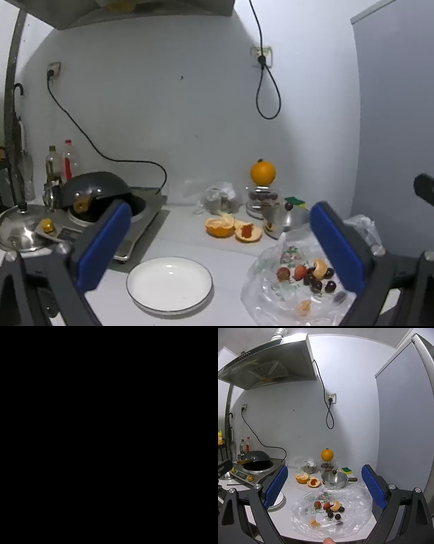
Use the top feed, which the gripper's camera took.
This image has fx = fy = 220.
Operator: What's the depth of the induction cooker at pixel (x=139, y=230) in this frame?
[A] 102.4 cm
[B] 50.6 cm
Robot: B
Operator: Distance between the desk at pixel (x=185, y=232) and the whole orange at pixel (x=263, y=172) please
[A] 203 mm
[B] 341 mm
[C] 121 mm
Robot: B
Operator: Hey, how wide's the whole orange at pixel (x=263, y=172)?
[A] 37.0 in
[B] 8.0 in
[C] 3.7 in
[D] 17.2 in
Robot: C
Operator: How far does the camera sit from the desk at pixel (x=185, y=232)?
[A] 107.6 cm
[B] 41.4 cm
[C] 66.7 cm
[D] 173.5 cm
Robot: C
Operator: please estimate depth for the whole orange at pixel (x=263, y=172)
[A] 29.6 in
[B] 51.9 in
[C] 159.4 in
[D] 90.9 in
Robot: A
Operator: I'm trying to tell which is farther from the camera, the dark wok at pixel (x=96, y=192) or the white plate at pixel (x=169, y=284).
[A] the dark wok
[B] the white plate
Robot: A
